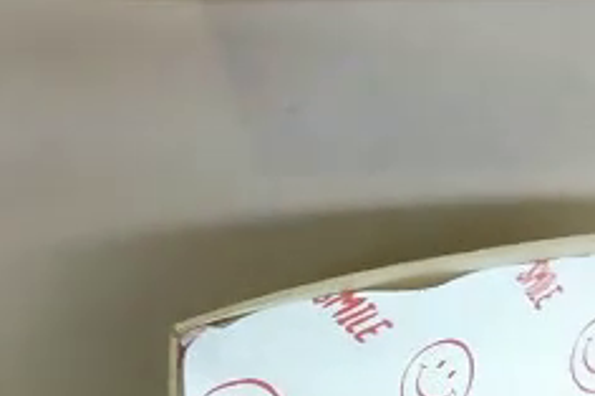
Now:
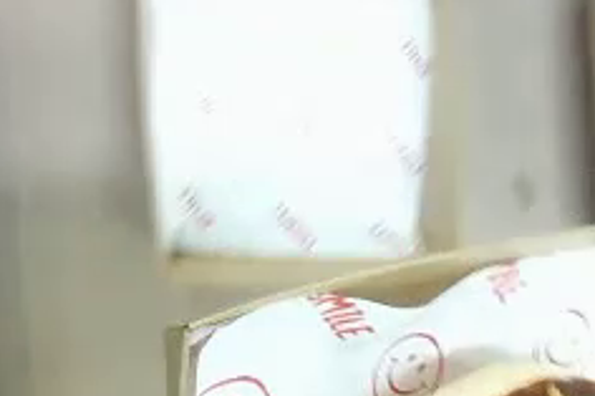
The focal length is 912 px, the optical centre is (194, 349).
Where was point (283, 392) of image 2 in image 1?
moved
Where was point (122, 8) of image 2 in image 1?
out of view
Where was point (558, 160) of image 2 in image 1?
out of view
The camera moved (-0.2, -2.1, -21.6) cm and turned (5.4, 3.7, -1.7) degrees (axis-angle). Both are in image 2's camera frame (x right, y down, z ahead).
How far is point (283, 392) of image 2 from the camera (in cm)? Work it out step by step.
In image 1: it moved, so can't triangulate
Depth by eye ≈ 15.0 cm
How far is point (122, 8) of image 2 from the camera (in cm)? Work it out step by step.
In image 1: out of view, so can't triangulate
Depth by eye ≈ 37.1 cm
